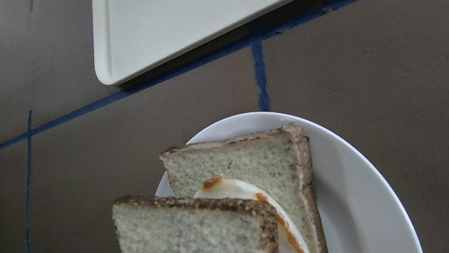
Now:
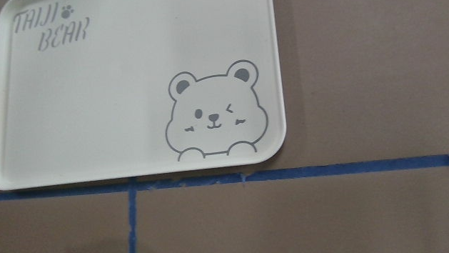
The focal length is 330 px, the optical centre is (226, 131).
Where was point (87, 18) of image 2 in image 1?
out of view
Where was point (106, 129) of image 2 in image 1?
out of view
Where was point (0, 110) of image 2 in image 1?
[101, 9]
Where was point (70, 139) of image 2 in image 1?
[173, 12]
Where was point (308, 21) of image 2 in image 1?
out of view
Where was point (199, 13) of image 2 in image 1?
out of view
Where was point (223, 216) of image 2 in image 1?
[405, 30]
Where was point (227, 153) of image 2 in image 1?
out of view
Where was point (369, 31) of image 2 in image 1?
out of view
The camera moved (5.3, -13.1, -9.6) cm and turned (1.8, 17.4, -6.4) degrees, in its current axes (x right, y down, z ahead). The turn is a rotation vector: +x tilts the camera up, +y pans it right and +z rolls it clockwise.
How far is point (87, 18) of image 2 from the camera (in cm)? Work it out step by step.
In image 1: out of view, so can't triangulate
Depth ≈ 43.6 cm
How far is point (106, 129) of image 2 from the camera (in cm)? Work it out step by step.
In image 1: out of view, so can't triangulate
Depth ≈ 39.2 cm
